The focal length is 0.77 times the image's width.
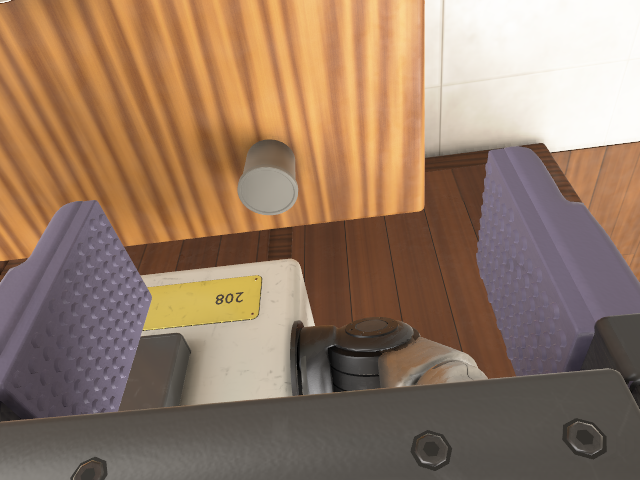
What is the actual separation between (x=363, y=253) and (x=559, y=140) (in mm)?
824

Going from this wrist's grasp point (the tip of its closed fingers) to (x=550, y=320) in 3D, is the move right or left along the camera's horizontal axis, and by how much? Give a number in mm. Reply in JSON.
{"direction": "right", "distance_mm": 46}

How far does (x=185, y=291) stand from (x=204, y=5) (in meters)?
0.384

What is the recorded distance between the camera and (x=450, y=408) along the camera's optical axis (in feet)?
0.206

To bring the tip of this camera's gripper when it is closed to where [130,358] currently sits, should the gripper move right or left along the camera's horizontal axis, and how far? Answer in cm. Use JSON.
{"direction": "left", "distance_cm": 4.4}

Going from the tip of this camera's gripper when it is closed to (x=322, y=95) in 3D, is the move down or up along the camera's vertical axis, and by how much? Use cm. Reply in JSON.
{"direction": "up", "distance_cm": 21.9}

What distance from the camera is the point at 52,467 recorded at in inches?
2.54

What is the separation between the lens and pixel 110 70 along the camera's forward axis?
72.6 cm

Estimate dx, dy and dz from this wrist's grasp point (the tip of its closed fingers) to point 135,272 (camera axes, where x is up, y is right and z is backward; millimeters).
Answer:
(-11, -46, -6)

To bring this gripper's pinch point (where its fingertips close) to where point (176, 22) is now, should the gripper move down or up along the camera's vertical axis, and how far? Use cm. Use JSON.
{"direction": "up", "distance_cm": 29.7}

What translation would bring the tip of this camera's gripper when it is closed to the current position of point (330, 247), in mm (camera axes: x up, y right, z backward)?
(-24, 36, -1283)

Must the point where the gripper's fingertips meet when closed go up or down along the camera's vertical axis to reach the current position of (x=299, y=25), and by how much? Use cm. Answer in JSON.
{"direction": "up", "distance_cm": 29.6}

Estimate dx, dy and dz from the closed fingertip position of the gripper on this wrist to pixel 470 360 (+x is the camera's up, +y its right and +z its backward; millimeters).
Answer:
(-121, 155, -358)

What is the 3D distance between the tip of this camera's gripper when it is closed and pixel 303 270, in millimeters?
1235

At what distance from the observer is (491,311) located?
1.176 metres

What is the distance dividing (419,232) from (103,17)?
0.975m

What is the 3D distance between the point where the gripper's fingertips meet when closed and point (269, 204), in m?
0.665

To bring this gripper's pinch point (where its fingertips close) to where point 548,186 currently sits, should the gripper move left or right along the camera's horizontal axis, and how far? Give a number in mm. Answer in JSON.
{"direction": "right", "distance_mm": 52}

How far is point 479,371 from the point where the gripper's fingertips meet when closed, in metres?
0.384

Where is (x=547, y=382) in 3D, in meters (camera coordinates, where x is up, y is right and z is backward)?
(-0.018, 0.029, -0.064)
